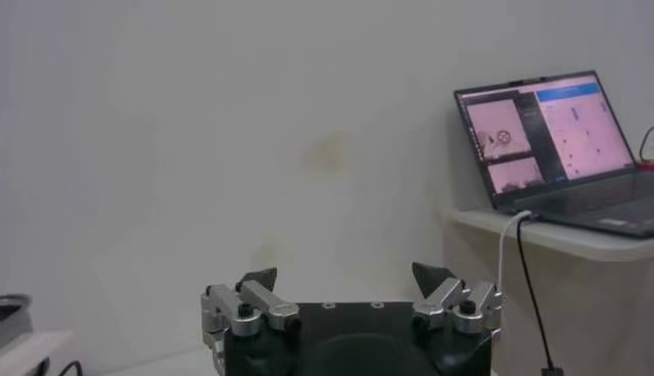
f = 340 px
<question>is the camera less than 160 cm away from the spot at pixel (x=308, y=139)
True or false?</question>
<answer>true</answer>
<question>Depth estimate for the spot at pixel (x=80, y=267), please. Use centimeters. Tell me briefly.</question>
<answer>The spot at pixel (x=80, y=267) lies at roughly 58.4 cm from the camera.</answer>
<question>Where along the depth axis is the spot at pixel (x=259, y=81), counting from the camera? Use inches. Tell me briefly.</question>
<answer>The range from the camera to the spot at pixel (x=259, y=81) is 25.0 in.</answer>
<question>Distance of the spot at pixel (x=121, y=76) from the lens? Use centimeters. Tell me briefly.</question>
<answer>Seen from the camera, the spot at pixel (x=121, y=76) lies at a depth of 58.1 cm.</answer>
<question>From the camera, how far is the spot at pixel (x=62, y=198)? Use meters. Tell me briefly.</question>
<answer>The spot at pixel (x=62, y=198) is at a depth of 0.571 m.</answer>
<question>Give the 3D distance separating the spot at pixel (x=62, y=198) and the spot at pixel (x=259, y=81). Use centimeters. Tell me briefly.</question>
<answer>Between the spot at pixel (x=62, y=198) and the spot at pixel (x=259, y=81), the distance is 39.8 cm.</answer>
